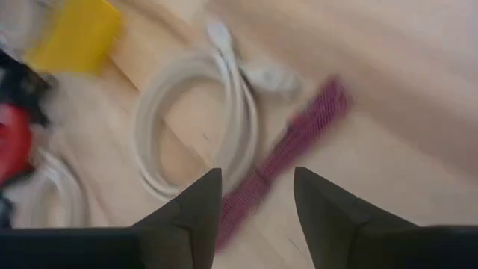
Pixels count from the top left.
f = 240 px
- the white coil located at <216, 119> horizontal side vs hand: Left
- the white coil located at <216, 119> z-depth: 21.7 cm
